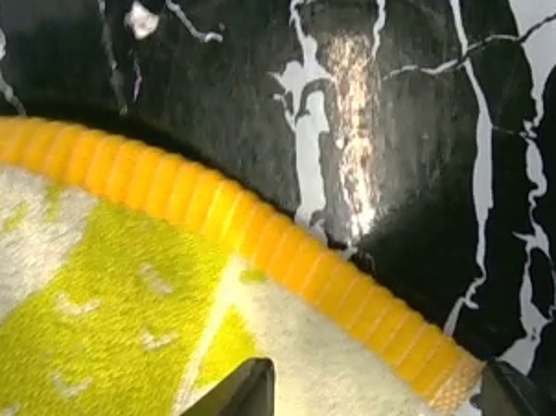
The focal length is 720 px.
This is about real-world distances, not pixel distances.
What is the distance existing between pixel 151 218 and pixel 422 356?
6.4 centimetres

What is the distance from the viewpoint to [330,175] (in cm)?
14.7

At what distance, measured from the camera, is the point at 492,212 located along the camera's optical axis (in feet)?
0.441

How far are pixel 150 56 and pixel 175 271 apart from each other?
0.147ft

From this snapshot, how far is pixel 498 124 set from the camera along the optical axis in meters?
0.129

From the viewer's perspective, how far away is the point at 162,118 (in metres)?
0.160

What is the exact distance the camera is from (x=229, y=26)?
0.147 metres

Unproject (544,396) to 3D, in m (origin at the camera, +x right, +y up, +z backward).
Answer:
(0.045, -0.032, -0.115)

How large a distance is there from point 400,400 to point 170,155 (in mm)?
71

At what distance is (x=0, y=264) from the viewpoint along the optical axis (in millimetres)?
165

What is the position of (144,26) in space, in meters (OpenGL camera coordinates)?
(-0.026, 0.036, -0.155)

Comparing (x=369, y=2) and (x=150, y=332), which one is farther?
(x=150, y=332)

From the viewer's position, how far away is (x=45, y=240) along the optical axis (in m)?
0.162

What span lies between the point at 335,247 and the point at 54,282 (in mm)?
62

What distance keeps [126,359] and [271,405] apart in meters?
0.039

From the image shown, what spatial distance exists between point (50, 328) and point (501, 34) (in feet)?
0.372

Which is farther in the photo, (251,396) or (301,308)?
(301,308)

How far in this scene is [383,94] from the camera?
13.7cm

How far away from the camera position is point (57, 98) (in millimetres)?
170

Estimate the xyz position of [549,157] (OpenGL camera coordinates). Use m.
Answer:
(0.049, 0.009, -0.127)
